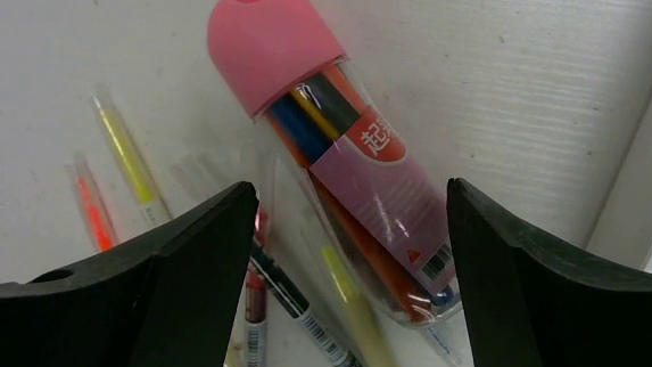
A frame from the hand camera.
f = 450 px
The TCP must translate sideways to align with the yellow pen at 132,166, by 10.2 cm to the left.
The distance separating the black pen at 287,293 from the fingertips is 7.3 cm.
In the pointing direction, the distance still to close between the jaws and the yellow pen at 132,166 is 3.8 cm.
